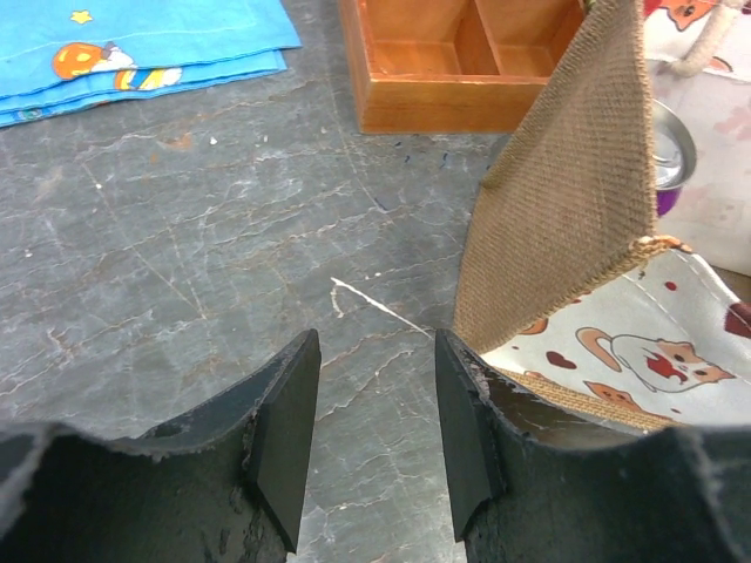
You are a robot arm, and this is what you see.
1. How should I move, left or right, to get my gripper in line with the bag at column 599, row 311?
right
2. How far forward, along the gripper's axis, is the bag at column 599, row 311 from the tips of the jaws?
2 centimeters
